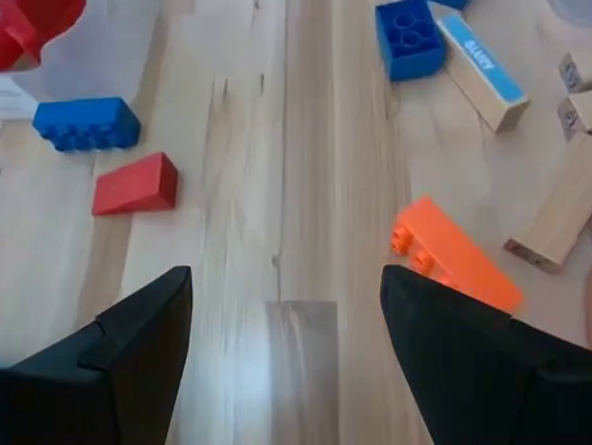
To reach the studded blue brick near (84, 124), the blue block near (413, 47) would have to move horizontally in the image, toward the left.
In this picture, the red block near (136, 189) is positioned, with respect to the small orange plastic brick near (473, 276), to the left.
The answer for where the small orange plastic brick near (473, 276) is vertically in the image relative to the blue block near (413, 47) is down.
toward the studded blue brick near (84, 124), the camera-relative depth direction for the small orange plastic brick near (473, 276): farther
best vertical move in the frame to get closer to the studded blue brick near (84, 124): up
